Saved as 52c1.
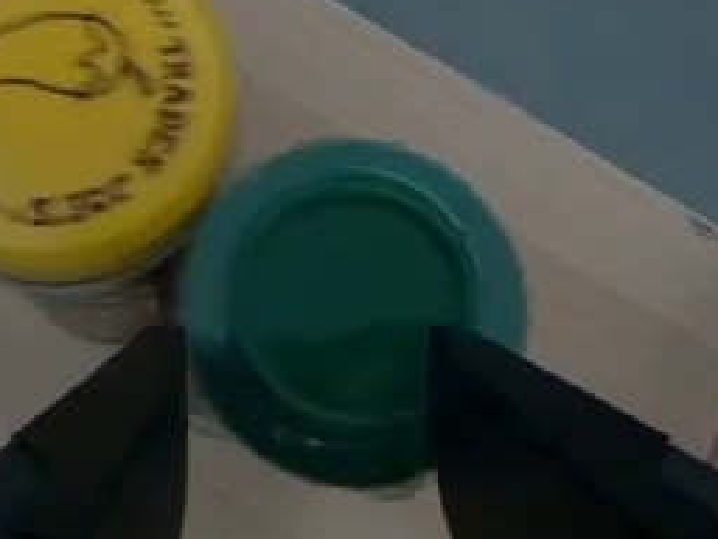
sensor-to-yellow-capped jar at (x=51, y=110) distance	11.3 centimetres
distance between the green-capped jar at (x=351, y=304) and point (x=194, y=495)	11.5 centimetres
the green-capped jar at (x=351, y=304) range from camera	11.3 centimetres
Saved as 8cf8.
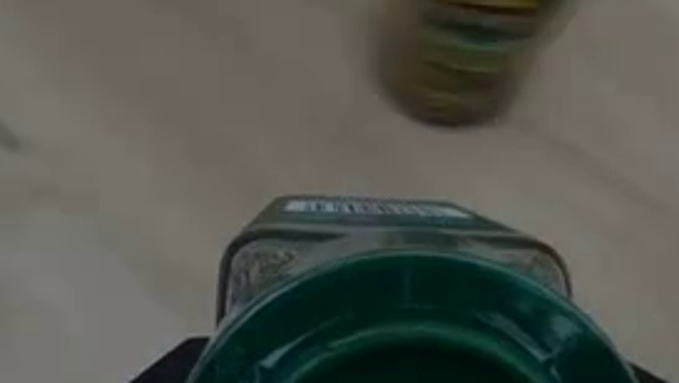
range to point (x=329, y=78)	24.9 centimetres
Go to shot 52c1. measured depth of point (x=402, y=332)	11.3 centimetres
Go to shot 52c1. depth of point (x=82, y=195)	11.2 centimetres
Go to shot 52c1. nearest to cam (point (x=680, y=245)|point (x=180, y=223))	point (x=180, y=223)
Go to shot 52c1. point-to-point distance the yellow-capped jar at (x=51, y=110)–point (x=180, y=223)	2.2 centimetres
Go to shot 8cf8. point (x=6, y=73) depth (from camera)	25.1 centimetres
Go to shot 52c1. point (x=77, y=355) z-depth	21.1 centimetres
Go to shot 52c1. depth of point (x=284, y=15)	23.1 centimetres
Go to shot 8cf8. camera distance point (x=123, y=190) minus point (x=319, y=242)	14.6 centimetres
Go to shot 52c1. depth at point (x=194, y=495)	21.1 centimetres
